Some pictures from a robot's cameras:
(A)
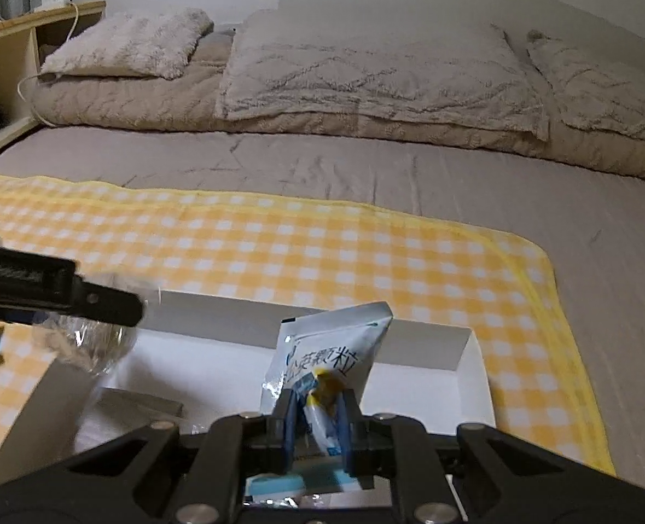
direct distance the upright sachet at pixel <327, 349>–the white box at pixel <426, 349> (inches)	8.7
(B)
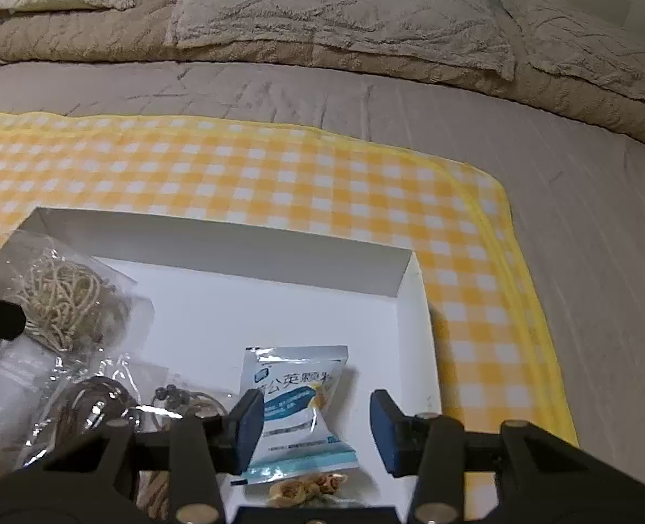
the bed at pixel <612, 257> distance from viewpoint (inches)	16.5
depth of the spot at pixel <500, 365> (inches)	11.5
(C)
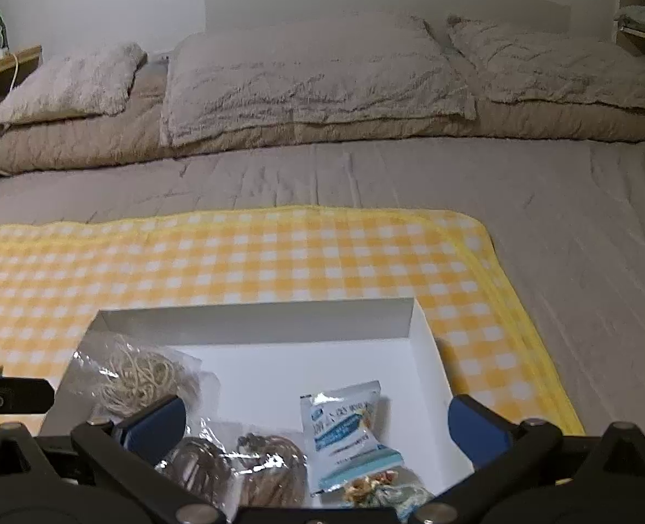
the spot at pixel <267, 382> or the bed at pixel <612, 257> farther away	bed at pixel <612, 257>
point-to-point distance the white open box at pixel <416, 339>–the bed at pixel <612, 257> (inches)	14.8
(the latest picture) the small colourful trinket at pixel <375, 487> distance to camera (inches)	9.2
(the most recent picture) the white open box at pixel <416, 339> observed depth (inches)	14.7
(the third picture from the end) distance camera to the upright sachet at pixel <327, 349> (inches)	5.1
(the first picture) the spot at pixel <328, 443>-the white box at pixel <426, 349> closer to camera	spot at pixel <328, 443>
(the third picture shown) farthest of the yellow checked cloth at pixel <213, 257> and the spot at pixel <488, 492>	yellow checked cloth at pixel <213, 257>
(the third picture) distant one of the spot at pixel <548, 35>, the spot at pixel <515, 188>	spot at pixel <548, 35>
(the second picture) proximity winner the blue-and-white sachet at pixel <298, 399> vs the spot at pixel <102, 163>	blue-and-white sachet at pixel <298, 399>
